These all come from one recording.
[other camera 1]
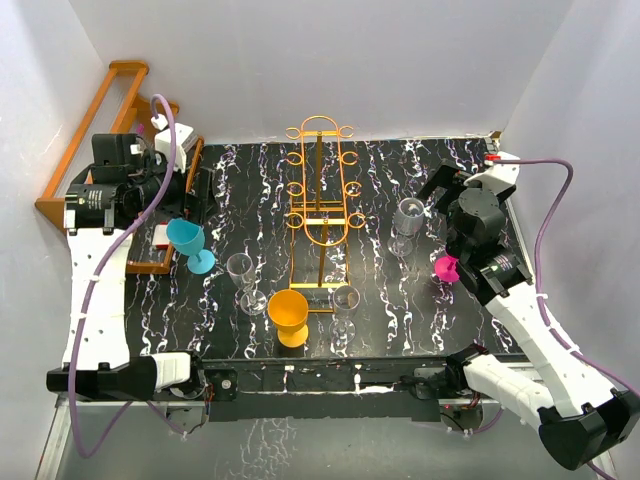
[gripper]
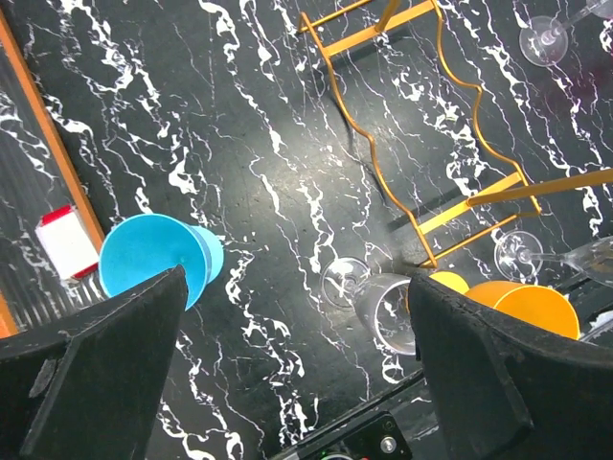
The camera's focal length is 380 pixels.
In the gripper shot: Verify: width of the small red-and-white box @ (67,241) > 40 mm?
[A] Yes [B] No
[A]
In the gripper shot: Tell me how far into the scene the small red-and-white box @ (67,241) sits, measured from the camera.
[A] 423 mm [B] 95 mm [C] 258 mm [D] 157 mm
[A]
